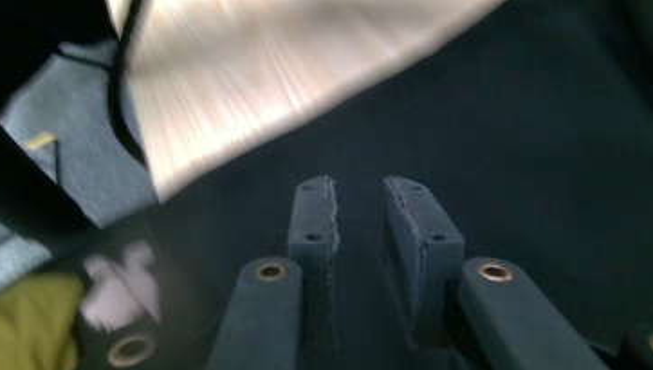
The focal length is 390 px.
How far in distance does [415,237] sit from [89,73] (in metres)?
1.629

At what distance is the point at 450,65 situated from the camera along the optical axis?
0.743 feet

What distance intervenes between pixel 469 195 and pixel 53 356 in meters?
0.235

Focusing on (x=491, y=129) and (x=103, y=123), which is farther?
(x=103, y=123)

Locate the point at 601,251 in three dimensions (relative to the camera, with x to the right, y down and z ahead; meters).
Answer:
(0.111, 0.027, 0.158)

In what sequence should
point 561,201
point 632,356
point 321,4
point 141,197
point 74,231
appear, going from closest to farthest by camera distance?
1. point 632,356
2. point 561,201
3. point 321,4
4. point 74,231
5. point 141,197

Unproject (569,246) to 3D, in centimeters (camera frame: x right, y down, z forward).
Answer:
(10.1, 2.6, 16.3)

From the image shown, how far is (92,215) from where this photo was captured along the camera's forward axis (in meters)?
1.059

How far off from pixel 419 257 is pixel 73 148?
4.611 feet

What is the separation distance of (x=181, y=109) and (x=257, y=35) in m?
0.066

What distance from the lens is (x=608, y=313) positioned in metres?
0.142

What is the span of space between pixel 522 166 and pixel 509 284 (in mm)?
137

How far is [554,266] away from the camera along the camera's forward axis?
0.161 metres

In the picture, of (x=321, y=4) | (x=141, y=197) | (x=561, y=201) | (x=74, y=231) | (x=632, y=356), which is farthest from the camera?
(x=141, y=197)

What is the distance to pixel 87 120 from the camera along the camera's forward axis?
4.146ft

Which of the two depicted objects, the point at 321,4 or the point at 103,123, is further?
the point at 103,123

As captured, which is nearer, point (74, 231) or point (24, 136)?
point (74, 231)

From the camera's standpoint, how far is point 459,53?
8.91 inches

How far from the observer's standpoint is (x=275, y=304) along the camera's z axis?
0.061 meters

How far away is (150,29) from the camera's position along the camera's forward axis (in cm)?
27.1

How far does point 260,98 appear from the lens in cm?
21.8

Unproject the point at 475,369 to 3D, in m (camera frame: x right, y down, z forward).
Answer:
(0.023, 0.029, 0.061)

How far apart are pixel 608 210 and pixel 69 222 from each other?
438mm
